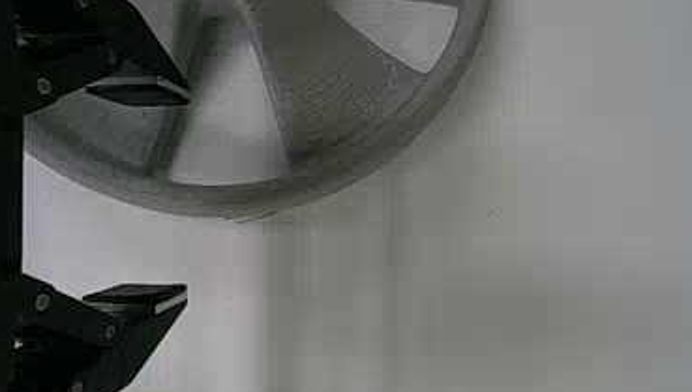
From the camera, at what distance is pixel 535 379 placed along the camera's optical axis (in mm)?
234

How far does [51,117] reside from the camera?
0.21m

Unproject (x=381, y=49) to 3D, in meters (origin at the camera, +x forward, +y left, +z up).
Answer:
(0.230, -0.021, 0.084)

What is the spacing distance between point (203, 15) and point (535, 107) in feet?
0.66

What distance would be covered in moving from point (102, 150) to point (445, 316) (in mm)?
209

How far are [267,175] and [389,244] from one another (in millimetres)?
82

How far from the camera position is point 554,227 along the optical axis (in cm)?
24.0

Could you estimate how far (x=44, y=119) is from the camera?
0.669 ft

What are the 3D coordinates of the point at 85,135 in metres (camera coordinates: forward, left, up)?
(0.213, 0.135, 0.031)

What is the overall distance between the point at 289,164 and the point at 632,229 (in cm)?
21.2

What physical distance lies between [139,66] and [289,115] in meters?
0.11

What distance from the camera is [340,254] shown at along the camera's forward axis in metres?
0.24

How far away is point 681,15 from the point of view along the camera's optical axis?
0.821 feet

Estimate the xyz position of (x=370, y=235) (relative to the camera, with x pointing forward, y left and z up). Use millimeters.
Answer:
(240, -15, -23)

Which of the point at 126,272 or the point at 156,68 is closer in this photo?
the point at 156,68

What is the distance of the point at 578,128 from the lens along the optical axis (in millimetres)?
244

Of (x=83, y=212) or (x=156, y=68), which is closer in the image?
(x=156, y=68)

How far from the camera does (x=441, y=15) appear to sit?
24.5 centimetres

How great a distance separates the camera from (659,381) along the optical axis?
23.4cm

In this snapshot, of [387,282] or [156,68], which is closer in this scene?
[156,68]

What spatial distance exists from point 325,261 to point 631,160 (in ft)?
0.65
